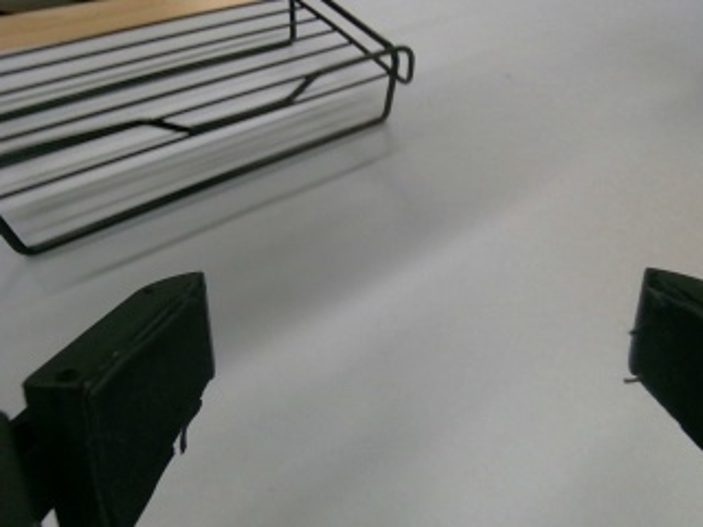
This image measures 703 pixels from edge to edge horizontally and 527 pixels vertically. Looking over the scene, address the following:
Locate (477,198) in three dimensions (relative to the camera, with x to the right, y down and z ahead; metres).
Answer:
(0.066, -0.034, 0.244)

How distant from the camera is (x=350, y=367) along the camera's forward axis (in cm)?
17.9

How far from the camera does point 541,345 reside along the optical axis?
0.623 feet

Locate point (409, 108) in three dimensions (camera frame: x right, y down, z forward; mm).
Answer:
(36, -96, 292)

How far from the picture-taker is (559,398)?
0.576ft

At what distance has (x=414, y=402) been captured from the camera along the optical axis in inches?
6.76

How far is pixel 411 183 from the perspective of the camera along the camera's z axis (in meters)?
0.249

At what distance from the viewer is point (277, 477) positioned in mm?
153

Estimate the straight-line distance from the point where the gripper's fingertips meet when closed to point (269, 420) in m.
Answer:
0.083

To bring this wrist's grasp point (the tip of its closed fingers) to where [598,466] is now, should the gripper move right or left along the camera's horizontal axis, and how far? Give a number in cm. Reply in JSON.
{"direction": "right", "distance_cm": 7.0}

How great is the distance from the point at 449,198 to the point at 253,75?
0.506 ft

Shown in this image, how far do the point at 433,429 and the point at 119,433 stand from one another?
12.3cm

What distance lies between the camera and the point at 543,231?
0.232 metres

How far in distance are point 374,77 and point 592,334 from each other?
206 millimetres

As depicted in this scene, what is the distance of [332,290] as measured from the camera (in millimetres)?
202

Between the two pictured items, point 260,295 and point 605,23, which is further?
point 605,23

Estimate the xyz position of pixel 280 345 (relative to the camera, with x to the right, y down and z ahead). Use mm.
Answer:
(-27, 32, 184)

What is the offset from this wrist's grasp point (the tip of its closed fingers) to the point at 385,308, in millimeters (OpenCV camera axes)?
(-1, 12, 85)

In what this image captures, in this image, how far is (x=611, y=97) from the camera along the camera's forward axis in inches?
12.54

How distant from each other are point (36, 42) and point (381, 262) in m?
0.312

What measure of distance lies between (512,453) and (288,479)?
0.250ft

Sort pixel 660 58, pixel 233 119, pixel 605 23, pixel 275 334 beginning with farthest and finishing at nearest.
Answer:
1. pixel 605 23
2. pixel 660 58
3. pixel 233 119
4. pixel 275 334

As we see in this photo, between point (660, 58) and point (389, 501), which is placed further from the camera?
point (660, 58)

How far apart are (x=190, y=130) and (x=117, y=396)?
219mm

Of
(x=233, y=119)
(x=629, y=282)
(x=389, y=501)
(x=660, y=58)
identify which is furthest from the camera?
(x=660, y=58)

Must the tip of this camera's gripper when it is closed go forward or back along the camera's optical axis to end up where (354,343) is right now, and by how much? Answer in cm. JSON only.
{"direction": "forward", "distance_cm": 7.4}

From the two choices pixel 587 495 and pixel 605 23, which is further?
pixel 605 23
